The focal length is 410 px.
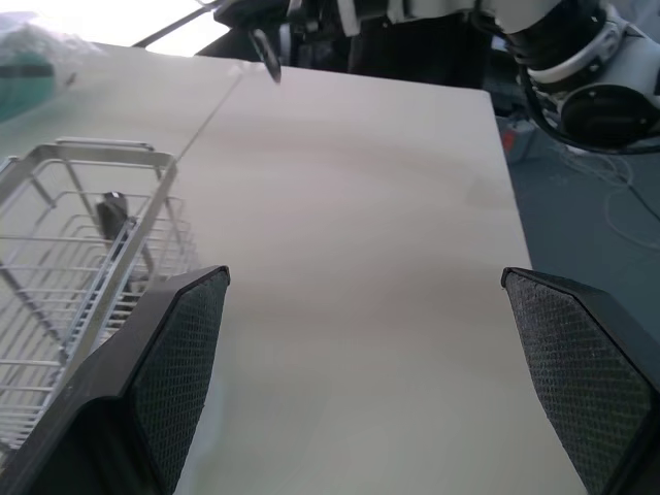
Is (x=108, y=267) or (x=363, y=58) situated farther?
(x=363, y=58)

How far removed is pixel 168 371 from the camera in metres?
0.07

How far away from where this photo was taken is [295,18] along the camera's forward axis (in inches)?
11.29

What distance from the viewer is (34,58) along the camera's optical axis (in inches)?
19.64

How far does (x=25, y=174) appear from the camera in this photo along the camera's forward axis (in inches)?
9.07

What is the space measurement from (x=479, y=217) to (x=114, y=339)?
0.42m

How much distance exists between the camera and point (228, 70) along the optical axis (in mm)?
650

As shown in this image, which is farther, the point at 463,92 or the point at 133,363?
the point at 463,92

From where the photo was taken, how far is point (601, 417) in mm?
66

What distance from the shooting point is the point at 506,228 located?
1.380ft

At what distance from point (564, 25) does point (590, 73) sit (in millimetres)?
40

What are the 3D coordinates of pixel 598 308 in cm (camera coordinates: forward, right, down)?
(7.1, 4.7, 1.0)

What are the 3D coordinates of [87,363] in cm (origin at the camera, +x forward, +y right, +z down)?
(6.2, -3.7, 1.7)

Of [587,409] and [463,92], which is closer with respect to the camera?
[587,409]

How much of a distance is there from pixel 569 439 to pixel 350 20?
0.935ft

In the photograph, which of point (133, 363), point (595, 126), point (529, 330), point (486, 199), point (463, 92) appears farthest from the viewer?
point (463, 92)

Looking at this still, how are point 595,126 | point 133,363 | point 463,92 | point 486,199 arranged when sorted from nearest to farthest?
point 133,363 → point 595,126 → point 486,199 → point 463,92

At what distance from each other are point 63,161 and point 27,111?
0.36 m

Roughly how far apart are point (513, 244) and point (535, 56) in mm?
177

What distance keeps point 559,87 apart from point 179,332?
13.03 inches

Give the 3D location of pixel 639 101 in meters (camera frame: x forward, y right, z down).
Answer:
(0.278, 0.214, -0.102)

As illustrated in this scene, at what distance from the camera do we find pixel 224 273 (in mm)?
101

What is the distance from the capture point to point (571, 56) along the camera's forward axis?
28.5 centimetres
